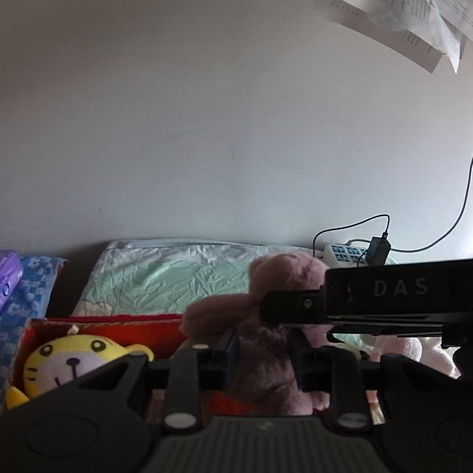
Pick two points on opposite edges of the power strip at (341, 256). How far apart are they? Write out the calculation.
Actual span ≈ 9.1 cm
Opposite edges: (322, 255), (359, 258)
Span in pixels = √((359 - 322)² + (258 - 255)²) = 37 px
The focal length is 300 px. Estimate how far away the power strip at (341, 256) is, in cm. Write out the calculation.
Distance = focal length · actual span / span in pixels = 300 · 9.1 / 37 = 73.8 cm
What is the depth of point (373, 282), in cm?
10.7
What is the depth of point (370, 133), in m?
0.631
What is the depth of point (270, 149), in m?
0.611
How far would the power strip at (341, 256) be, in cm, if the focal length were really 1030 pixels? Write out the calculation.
Distance = focal length · actual span / span in pixels = 1030 · 9.1 / 37 = 253.3 cm
